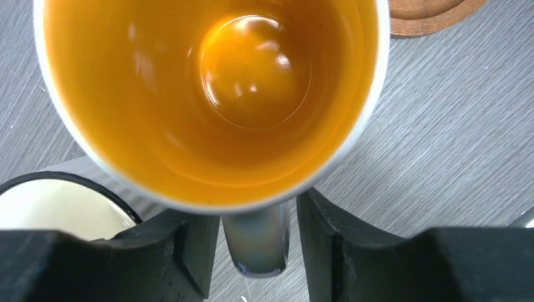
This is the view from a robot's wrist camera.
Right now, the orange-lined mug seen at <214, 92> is 68mm from the gripper tips.
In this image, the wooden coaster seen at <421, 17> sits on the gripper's right.
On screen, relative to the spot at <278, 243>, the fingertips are higher.
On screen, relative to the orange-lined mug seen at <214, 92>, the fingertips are lower.
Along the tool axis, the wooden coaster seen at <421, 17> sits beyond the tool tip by 89mm.
